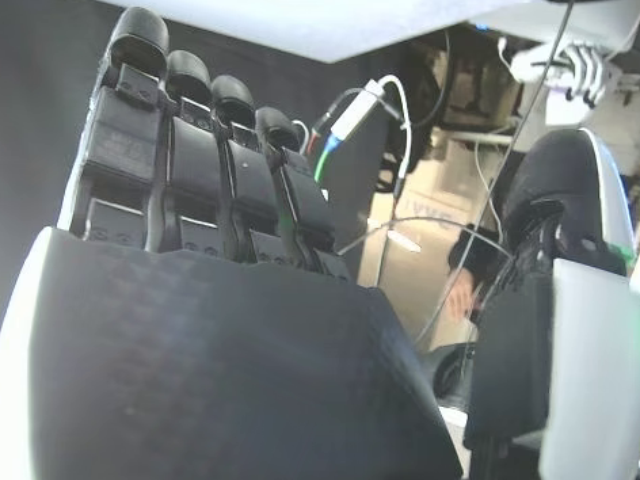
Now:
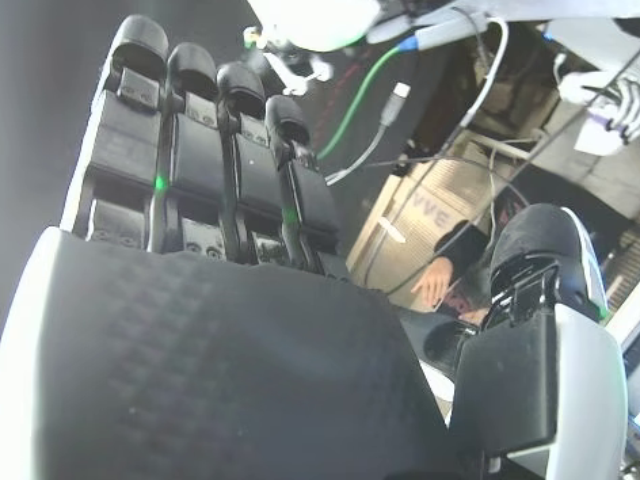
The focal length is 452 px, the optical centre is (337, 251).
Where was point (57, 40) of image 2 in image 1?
[7, 173]
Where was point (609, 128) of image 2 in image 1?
[570, 97]
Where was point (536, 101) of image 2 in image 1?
[503, 82]
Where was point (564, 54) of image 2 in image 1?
[504, 38]
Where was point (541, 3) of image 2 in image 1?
[443, 10]
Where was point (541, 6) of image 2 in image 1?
[444, 13]
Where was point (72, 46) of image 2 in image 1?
[23, 175]
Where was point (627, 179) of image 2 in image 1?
[613, 139]
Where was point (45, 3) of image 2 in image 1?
out of view
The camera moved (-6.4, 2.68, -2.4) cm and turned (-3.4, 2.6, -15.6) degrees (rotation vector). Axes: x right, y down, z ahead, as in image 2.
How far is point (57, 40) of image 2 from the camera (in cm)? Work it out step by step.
Match in image 1: (7, 173)
Lens distortion: too large to triangulate
Estimated depth ≈ 73.6 cm
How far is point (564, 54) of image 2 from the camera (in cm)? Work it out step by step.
Match in image 1: (504, 38)
Lens distortion: small
Corrected for the turn = (504, 38) rotated by (3.4, -2.6, 15.6) degrees = (540, 60)
Disparity in x = 540 - 564 = -24 px
Pixels from centre = 540 - 337 = 203 px
Depth = (focal length × move right - pixels from centre × move ahead) / disparity = (452 × (-6.4) - 203 × (-2.4)) / (-24) = (-2892.8 - (-487.2)) / (-24) = -2405.6 / (-24) = 100.2 cm
